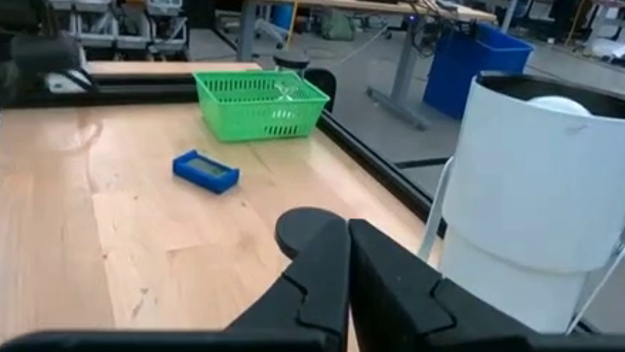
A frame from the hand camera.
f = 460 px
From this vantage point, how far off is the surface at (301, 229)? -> approx. 26.5cm
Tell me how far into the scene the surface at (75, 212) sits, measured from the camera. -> approx. 39.9cm
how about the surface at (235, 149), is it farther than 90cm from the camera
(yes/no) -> no
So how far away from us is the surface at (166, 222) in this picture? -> approx. 40.9cm
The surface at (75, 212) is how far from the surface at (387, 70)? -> approx. 367.6cm
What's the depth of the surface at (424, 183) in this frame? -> approx. 225.7cm
